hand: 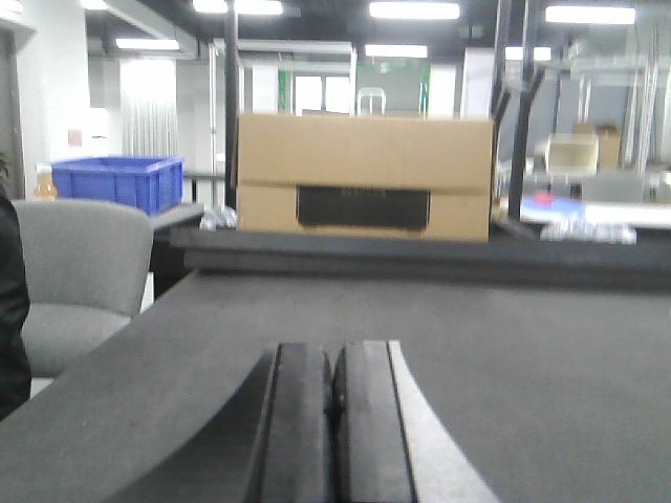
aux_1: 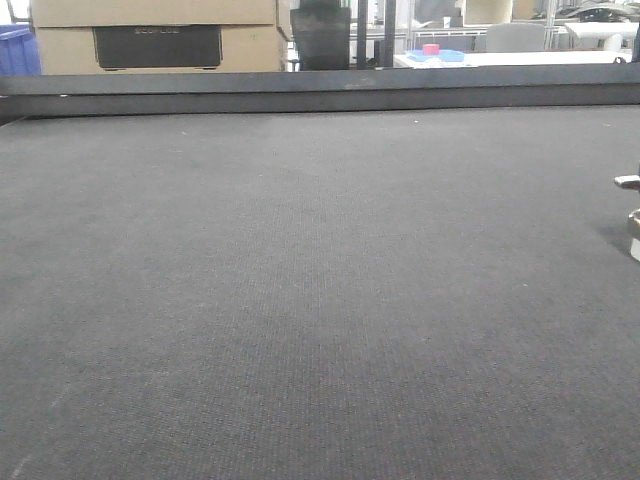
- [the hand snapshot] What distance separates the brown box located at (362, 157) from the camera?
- 94.0 cm
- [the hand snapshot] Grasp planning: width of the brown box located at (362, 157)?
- 21.7 cm
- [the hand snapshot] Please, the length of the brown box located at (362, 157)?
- 45.9 cm
